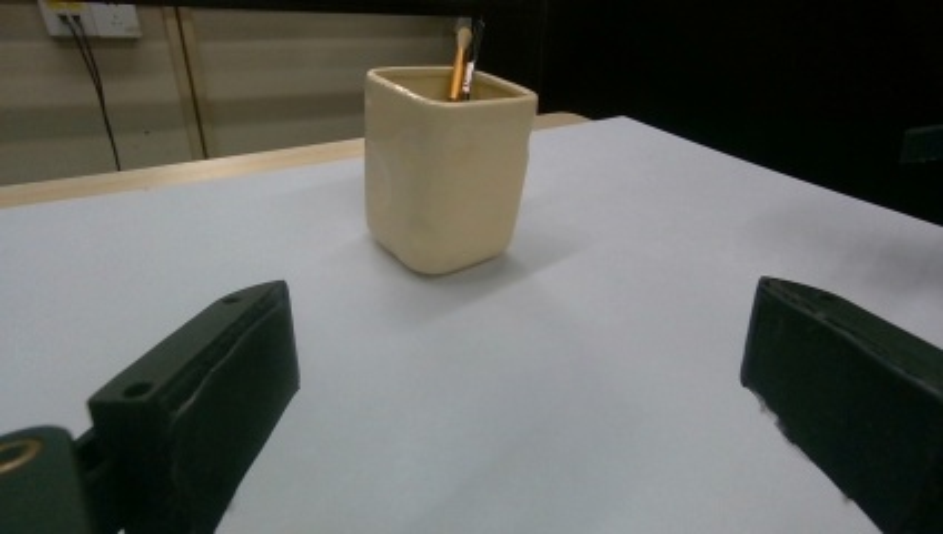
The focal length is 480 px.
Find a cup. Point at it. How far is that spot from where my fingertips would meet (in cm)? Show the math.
Where the fingertips would meet: pixel (517, 295), depth ≈ 11.2 cm
Cup: pixel (445, 167), depth ≈ 25.6 cm
Ahead = object depth - fingertip depth = 25.6 - 11.2 = 14.4 cm
Right of the fingertips ≈ -2.4 cm
Down from the fingertips ≈ -5.9 cm
Straight-line distance = √(ahead² + right² + down²) = √(14.4² + (-2.4)² + (-5.9)²) = 15.7 cm
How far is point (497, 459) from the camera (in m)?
0.199
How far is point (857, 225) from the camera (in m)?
0.455
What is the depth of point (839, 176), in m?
0.904
